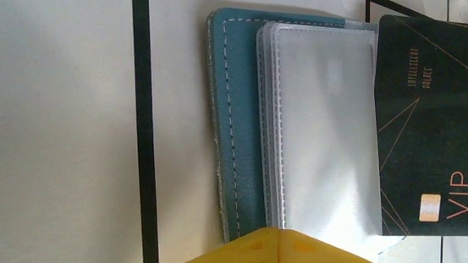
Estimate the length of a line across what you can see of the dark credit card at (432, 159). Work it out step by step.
Real size: about 8.5 cm
Opposite edges: (427, 235), (443, 21)
Size in the image = sqrt((443 - 427)^2 + (235 - 21)^2) = 215 px
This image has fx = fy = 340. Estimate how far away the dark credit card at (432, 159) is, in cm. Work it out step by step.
Distance from the camera = focal length * real size / size in the image = 340 * 8.5 / 215 = 13.4 cm
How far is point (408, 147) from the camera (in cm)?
13.0
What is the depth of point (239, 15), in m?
0.086
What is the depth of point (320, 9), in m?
0.121
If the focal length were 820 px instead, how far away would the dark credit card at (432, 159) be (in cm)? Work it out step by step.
Distance from the camera = focal length * real size / size in the image = 820 * 8.5 / 215 = 32.4 cm
